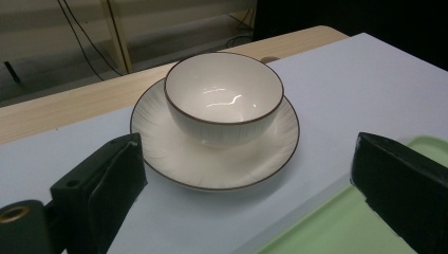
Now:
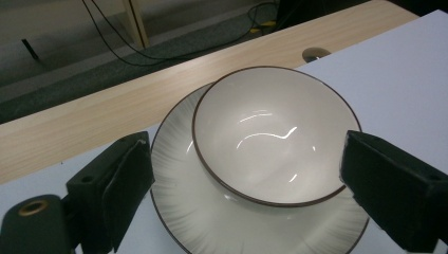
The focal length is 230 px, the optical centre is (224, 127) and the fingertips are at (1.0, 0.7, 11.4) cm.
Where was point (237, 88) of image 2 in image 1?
[198, 66]
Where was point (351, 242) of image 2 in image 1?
[278, 167]
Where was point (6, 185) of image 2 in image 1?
[7, 145]
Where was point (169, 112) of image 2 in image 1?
[148, 89]
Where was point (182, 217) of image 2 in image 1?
[158, 158]
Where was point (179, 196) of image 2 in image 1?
[155, 146]
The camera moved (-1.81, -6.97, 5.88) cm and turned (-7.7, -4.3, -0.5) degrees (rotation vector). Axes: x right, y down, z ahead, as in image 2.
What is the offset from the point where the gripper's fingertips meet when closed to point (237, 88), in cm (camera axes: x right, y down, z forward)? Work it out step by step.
Same point in image 1: (198, 66)
Lens distortion: small
Corrected for the turn = (198, 66) rotated by (7.7, 4.3, 0.5) degrees = (215, 32)
Shift in y = 32 - 88 = -56 px
Pixels from centre = 32 - 127 = -95 px
Depth = (focal length * move down - pixels from centre * move ahead) / shift = (230 * (-6.97) - (-95) * 5.88) / (-56) = (-1603.1 - (-558.6)) / (-56) = -1044.5 / (-56) = 18.7 cm
Right of the camera = (x - centre x) * depth / focal length = (237 - 224) * 18.7 / 230 = 1.1 cm
Down from the camera = (y - centre y) * depth / focal length = (88 - 127) * 18.7 / 230 = -3.2 cm
From the fingertips = (right, down, depth) - fingertips = (1.1, -3.2, 18.7) - (1.0, 0.7, 11.4) = (0.1, -3.9, 7.3) cm
Between the fingers? no
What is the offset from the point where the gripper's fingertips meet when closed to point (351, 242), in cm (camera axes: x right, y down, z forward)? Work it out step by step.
Same point in image 1: (278, 167)
Lens distortion: small
Corrected for the turn = (278, 167) rotated by (7.7, 4.3, 0.5) degrees = (295, 137)
Shift in y = 137 - 242 = -105 px
Pixels from centre = 137 - 127 = 10 px
Depth = (focal length * move down - pixels from centre * move ahead) / shift = (230 * (-6.97) - 10 * 5.88) / (-105) = (-1603.1 - 58.8) / (-105) = -1661.9 / (-105) = 15.8 cm
Right of the camera = (x - centre x) * depth / focal length = (351 - 224) * 15.8 / 230 = 8.7 cm
Down from the camera = (y - centre y) * depth / focal length = (242 - 127) * 15.8 / 230 = 7.9 cm
From the fingertips = (right, down, depth) - fingertips = (8.7, 7.9, 15.8) - (1.0, 0.7, 11.4) = (7.7, 7.2, 4.4) cm
Between the fingers? no
